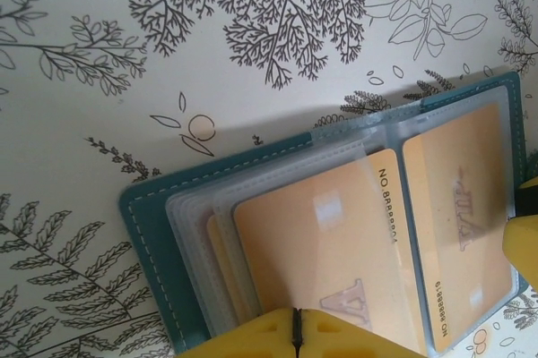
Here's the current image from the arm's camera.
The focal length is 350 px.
Prompt: Which direction word would guide someone correctly about where the tan card at (455,160) is relative to the wallet at (368,220), right or left?
Response: right

Prompt: Is a rightward sweep from the image centre the one that risks meeting the tan card at (455,160)?
Response: yes

